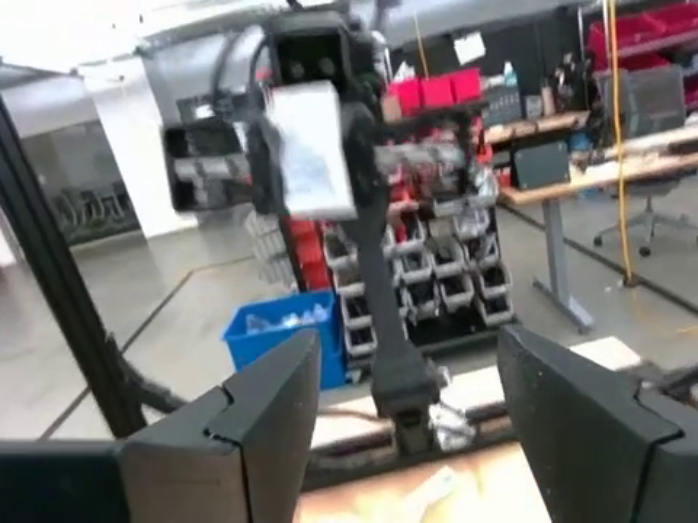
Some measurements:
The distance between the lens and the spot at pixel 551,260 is 2.58 meters.
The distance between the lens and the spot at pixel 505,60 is 4.43 meters.
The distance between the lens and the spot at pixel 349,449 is 0.70 meters.
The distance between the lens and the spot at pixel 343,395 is 2.25 meters.
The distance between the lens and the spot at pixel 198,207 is 0.30 meters.
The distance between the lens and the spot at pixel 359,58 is 0.28 meters.
